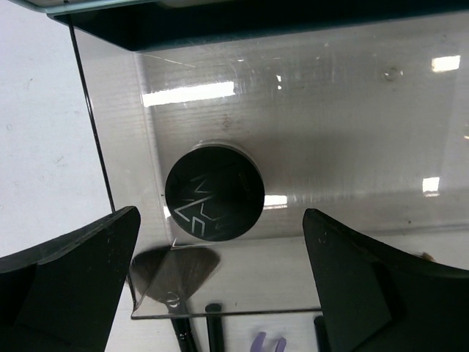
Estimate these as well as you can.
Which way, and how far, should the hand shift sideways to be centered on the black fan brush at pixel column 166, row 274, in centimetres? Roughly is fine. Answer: left 5 cm
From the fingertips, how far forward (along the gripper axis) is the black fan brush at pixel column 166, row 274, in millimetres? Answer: 6 mm
